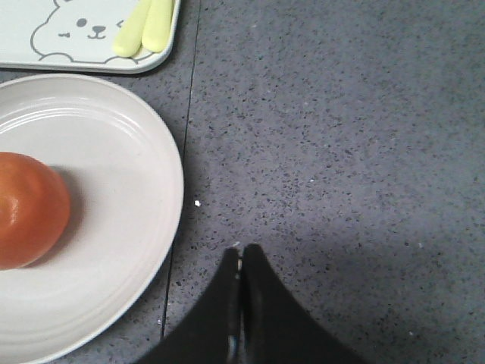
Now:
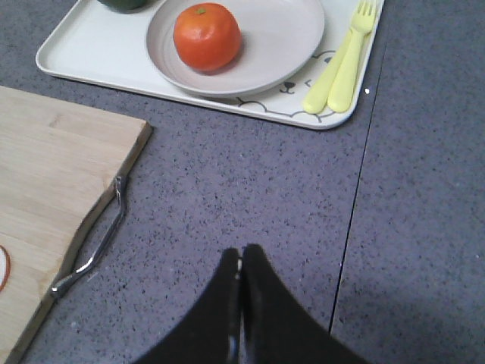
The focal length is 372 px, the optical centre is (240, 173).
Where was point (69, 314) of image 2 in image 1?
out of view
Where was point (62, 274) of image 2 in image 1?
out of view
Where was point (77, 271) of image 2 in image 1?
out of view
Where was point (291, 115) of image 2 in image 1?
[102, 63]
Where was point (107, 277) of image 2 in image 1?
out of view
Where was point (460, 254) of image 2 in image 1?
[295, 182]
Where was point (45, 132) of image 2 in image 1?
out of view
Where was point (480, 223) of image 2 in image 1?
[312, 146]
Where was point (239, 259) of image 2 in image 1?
on the gripper
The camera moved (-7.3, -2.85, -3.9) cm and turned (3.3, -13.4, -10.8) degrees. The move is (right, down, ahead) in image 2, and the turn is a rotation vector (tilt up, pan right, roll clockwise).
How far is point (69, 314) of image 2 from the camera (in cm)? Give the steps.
Same point in image 1: out of view, so can't triangulate
Depth: about 30.7 cm
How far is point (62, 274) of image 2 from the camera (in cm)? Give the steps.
Same point in image 1: out of view, so can't triangulate
Depth: about 31.4 cm
